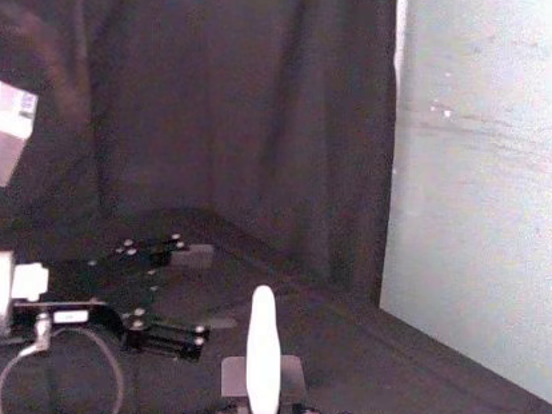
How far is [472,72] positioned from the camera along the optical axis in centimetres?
80.2

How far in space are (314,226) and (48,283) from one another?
0.648 metres

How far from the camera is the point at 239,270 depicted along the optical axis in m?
0.687

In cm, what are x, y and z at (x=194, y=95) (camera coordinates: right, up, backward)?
(-13.3, 17.9, -83.0)

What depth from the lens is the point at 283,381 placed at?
14.9 cm

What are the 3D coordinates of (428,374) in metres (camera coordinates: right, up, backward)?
(0.137, -0.151, -0.500)

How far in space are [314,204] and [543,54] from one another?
420 millimetres

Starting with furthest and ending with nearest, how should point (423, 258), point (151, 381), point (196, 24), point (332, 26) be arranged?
point (423, 258)
point (332, 26)
point (196, 24)
point (151, 381)

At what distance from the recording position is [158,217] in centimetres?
85.6

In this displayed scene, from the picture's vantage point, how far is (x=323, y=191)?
947 millimetres

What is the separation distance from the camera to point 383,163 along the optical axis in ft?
2.970

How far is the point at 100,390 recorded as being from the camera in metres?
0.447

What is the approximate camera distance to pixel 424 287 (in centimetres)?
94.2

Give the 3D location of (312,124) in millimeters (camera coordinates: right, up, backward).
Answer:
(61, 140, -900)

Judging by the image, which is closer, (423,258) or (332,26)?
(332,26)

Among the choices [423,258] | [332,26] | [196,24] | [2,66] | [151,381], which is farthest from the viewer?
[423,258]

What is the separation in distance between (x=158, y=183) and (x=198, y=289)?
11.43 inches

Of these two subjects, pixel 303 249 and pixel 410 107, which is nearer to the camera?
pixel 410 107

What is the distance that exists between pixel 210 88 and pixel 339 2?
9.82 inches

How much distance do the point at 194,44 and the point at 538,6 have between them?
1.581 feet

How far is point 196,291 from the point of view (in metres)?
0.626

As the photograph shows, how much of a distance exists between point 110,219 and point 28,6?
0.342 meters

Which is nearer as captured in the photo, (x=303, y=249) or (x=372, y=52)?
(x=372, y=52)
